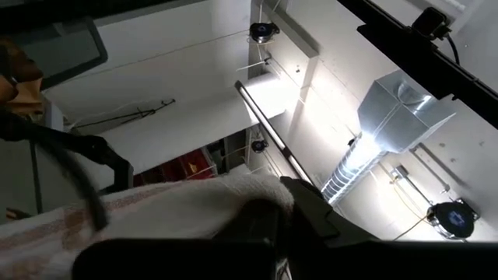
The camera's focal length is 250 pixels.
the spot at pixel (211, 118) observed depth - 3.27 m
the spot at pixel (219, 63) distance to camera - 3.03 m
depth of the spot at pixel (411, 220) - 2.37 m
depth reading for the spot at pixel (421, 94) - 1.54 m
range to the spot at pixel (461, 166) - 1.76 m
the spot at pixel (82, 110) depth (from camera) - 2.57 m
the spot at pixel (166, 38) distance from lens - 2.46 m
